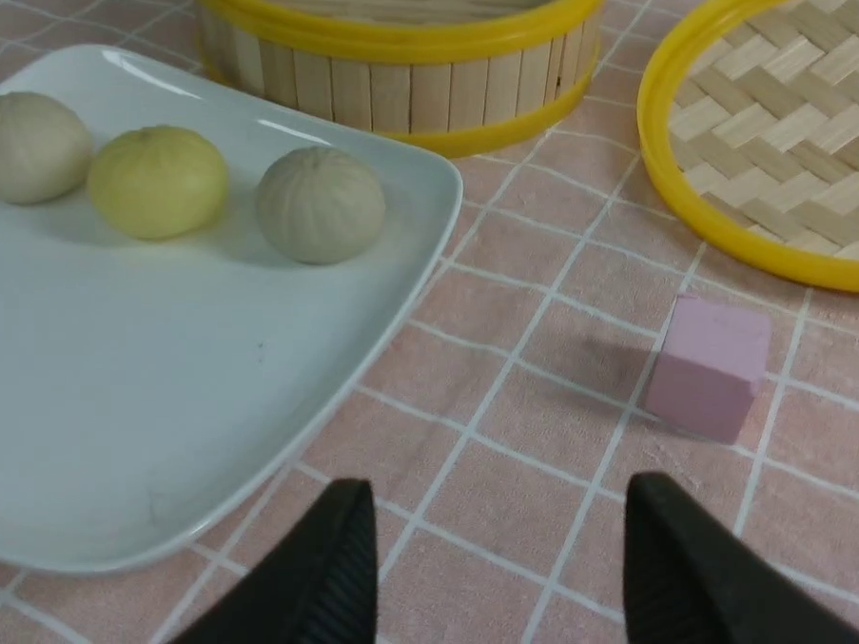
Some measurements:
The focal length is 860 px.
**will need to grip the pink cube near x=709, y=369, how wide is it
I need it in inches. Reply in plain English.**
The pink cube near x=709, y=369 is approximately 1.3 in in width.

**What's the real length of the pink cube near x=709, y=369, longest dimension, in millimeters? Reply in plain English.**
In the real world, the longest dimension of the pink cube near x=709, y=369 is about 47 mm.

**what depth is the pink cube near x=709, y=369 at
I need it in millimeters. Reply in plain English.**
The distance from the camera to the pink cube near x=709, y=369 is 295 mm.

